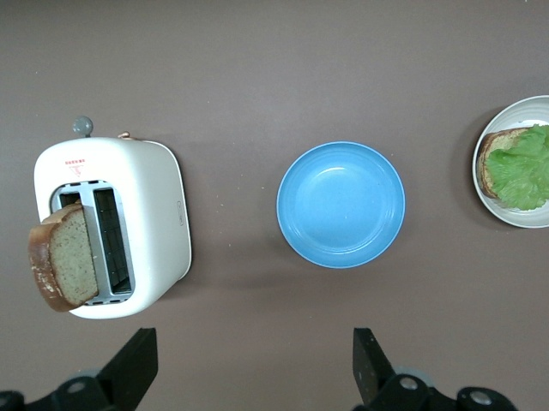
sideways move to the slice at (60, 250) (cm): left by 21.5
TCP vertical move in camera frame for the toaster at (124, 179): up
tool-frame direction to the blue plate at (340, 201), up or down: up
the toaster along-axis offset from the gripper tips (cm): 22.9
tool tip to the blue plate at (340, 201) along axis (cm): 37.4
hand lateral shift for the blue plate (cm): right by 11.0
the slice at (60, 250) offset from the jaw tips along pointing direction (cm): 17.8
